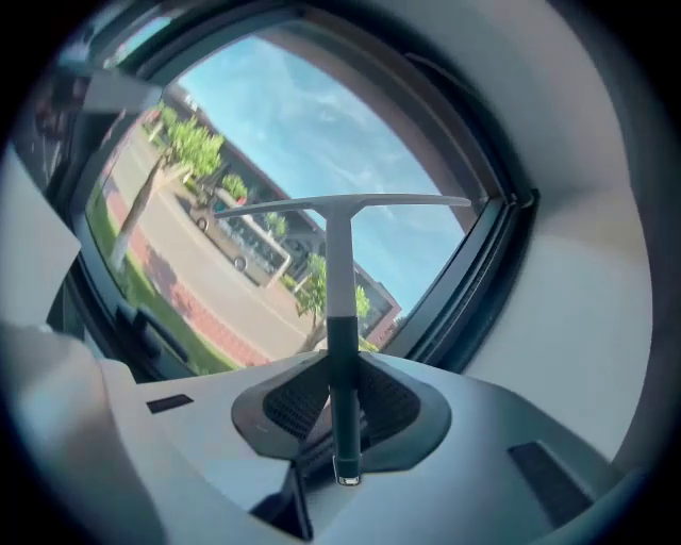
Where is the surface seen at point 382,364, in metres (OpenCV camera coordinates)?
(0.022, 0.050, 0.080)

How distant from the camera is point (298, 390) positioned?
0.227 feet

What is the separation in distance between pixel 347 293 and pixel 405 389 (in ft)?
0.213

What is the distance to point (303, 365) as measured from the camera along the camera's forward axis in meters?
0.078

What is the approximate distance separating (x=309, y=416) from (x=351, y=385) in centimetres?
3.4

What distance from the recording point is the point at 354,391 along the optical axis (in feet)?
0.312

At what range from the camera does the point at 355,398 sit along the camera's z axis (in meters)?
0.095

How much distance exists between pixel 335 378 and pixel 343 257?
83 mm

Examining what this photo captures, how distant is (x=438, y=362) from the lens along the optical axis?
21.5cm

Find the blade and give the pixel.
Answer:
[344,205]

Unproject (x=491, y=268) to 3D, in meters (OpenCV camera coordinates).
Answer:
(0.263, -0.009, 0.227)

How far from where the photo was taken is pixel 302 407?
0.238ft

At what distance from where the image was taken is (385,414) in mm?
69

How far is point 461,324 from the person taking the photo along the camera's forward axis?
218 millimetres
